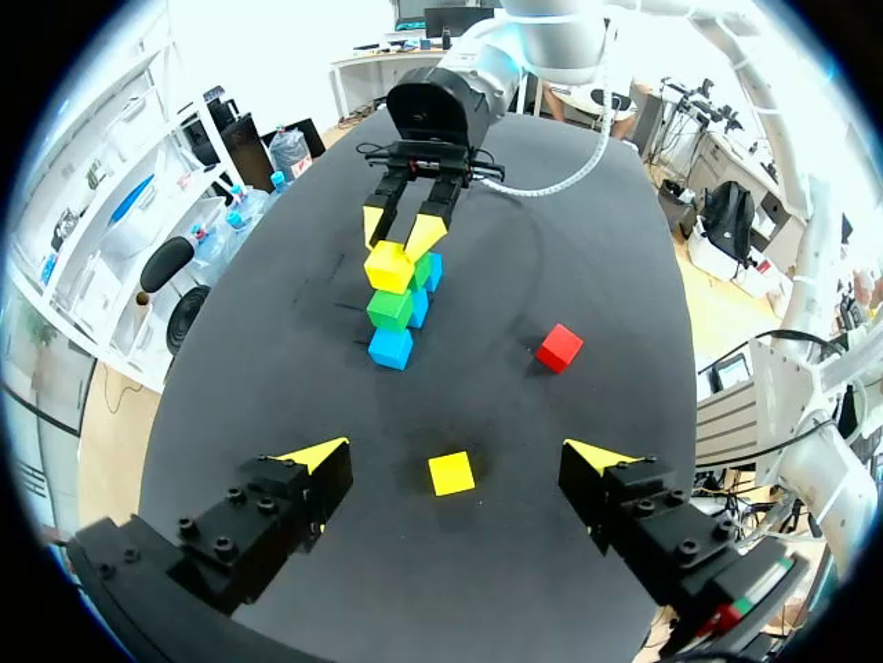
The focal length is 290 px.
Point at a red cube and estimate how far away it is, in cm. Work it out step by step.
Pixel: (558, 347)
Edges: (544, 338), (573, 360)
Apparent span = √((573 − 544)² + (360 − 338)²) = 36 px
Actual span ≈ 3.4 cm
Depth = focal length × actual span ÷ apparent span = 290 × 3.4 ÷ 36 = 27.4 cm
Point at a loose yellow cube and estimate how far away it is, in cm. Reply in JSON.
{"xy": [450, 471], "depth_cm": 20.9}
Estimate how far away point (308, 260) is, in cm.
34.4
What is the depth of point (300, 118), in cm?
171.2
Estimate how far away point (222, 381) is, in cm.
26.8
